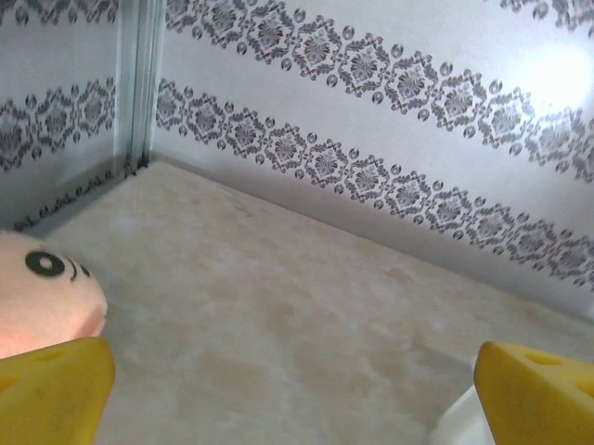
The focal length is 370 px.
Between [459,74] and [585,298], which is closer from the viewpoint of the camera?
[459,74]

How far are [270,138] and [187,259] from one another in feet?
0.69

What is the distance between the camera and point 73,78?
0.40 metres

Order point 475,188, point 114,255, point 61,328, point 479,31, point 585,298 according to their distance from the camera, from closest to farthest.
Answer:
point 61,328, point 114,255, point 479,31, point 475,188, point 585,298

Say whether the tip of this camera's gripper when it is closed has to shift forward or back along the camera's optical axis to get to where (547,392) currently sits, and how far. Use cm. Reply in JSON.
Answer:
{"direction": "back", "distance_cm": 2.5}

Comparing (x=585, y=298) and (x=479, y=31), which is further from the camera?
(x=585, y=298)

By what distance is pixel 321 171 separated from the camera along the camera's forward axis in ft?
1.67

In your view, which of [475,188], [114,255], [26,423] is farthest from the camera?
[475,188]

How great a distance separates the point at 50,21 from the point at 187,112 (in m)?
0.19

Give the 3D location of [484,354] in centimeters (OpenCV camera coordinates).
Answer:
(4.8, 3.2, 9.0)

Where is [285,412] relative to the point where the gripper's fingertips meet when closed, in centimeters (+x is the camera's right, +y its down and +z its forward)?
(-0.5, 10.9, 18.5)

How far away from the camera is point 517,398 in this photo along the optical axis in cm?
7.8

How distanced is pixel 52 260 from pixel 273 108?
1.092 ft

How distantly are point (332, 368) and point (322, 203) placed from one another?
0.862 feet

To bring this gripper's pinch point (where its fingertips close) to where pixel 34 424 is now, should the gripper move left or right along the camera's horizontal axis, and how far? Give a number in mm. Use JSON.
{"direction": "left", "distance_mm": 49}

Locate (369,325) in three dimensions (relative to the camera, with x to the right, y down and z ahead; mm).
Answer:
(82, 104, 379)

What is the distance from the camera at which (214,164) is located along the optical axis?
0.54 meters

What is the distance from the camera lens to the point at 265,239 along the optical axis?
1.468 ft

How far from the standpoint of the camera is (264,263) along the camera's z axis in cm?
41.1

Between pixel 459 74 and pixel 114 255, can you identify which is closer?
pixel 114 255

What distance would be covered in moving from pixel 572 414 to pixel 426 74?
16.73 inches

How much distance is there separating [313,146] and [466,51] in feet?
0.68

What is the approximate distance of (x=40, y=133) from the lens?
1.242 ft

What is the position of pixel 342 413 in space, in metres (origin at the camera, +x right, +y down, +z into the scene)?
(0.041, 0.151, 0.291)

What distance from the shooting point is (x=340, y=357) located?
1.102ft

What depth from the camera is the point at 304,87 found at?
1.501 ft

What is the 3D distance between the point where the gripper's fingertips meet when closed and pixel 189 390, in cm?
21.2
